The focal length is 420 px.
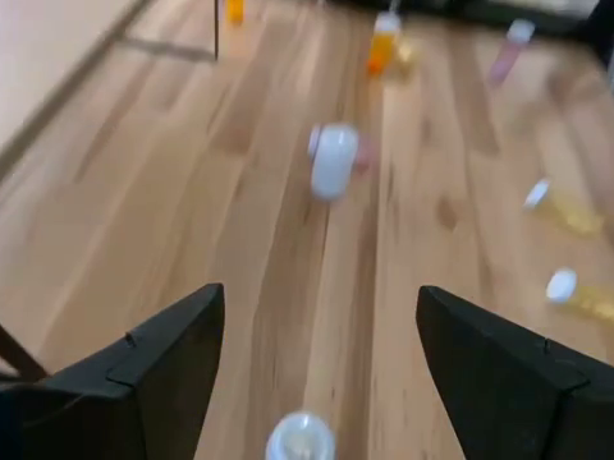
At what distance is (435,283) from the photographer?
0.341 m

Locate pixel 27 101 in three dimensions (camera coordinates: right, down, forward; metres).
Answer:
(-0.284, -0.130, 0.406)

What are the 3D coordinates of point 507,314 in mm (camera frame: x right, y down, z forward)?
(158, 67, 331)

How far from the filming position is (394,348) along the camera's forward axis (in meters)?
0.301

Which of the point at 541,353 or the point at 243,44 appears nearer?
the point at 541,353

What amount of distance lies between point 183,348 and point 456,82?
0.547 metres

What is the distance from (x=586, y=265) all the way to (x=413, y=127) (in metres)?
0.215

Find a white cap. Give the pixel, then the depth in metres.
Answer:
(299, 438), 0.253 metres

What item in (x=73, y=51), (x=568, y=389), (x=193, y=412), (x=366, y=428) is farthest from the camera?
(x=73, y=51)

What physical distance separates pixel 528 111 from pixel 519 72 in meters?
0.092

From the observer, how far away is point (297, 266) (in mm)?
332

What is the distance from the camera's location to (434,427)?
0.271 m

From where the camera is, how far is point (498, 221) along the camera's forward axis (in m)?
0.392

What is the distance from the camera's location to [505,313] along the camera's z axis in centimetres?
33.2

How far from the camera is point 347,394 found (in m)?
0.276

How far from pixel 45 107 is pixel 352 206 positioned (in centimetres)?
32.2

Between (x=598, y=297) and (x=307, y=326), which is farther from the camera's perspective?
(x=598, y=297)

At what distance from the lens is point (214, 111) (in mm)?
435
